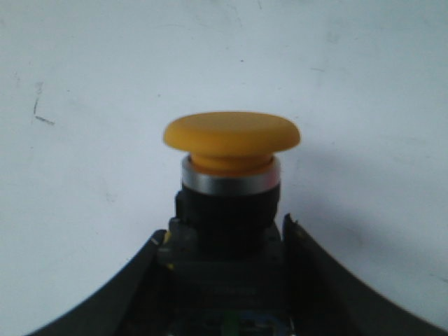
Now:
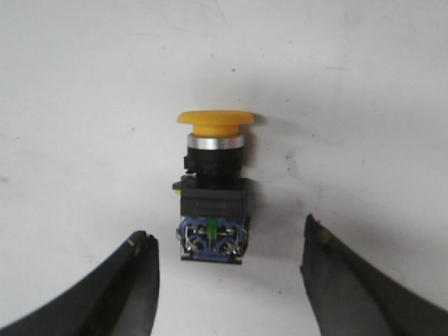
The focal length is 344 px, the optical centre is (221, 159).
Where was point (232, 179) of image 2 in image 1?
moved
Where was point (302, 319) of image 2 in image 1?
hidden
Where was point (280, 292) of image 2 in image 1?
hidden
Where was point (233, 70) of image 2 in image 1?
[243, 62]
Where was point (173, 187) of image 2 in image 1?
moved
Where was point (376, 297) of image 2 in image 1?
on the gripper
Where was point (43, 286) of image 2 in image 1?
[67, 214]
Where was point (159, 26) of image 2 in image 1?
[192, 25]
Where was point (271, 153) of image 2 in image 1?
hidden
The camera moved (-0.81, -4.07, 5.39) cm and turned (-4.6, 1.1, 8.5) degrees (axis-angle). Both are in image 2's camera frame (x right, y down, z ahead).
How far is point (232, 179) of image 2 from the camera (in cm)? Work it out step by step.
Same point in image 1: it moved, so can't triangulate
Estimated depth ≈ 17.2 cm
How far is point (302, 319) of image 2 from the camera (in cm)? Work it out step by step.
Same point in image 1: hidden, so can't triangulate
Estimated depth ≈ 20.2 cm
